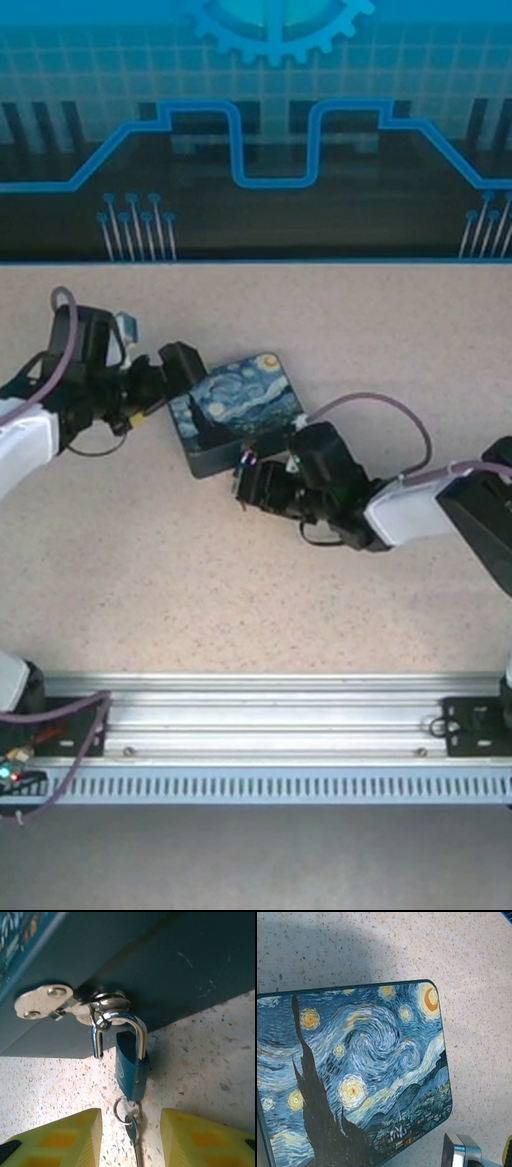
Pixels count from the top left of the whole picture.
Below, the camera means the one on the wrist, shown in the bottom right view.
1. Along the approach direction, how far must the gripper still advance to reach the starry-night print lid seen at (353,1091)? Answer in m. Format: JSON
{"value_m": 0.078}
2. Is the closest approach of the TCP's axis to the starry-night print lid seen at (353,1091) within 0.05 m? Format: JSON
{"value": true}
